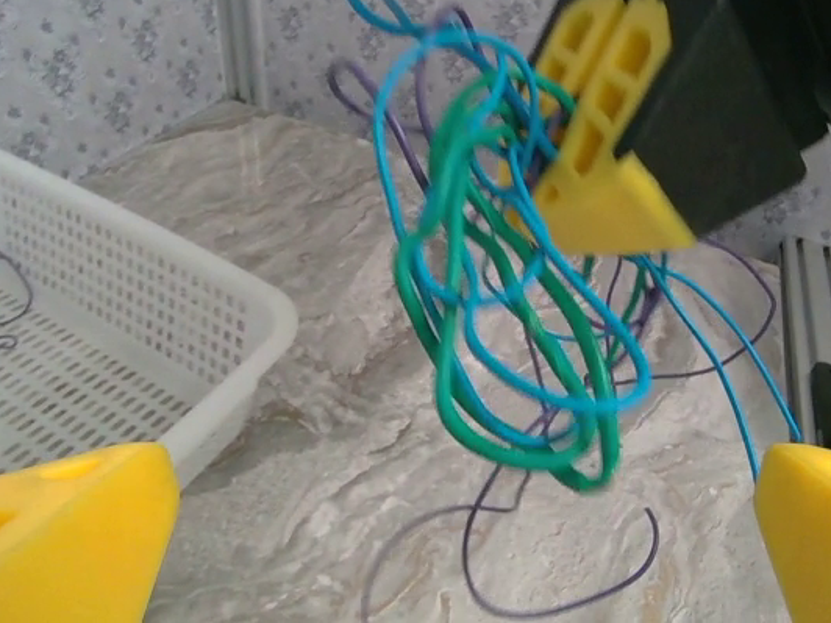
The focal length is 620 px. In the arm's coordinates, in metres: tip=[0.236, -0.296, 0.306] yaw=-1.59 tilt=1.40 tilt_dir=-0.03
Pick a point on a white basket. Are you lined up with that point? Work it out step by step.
White basket: at (183, 295)
Where the gripper would land, going straight down: below the image
Error right in the image ≈ -0.173 m
Error up in the image ≈ 0.261 m
Image right, in the arm's axes = (cos(yaw), sin(yaw)) = (cos(-1.59), sin(-1.59)) = (-0.019, -1.000)
Image up, in the arm's axes = (-sin(yaw), cos(yaw)) = (1.000, -0.019)
Move = error right * image right + error up * image up = -0.173 * (-0.019, -1.000) + 0.261 * (1.000, -0.019) = (0.264, 0.168) m
Goal = tip + move = (0.236, -0.296) + (0.264, 0.168) = (0.500, -0.128) m
Distance to move = sqrt(0.264^2 + 0.168^2) = 0.313 m
Lined up (within 0.02 m)? 0.313 >= 0.02, so no
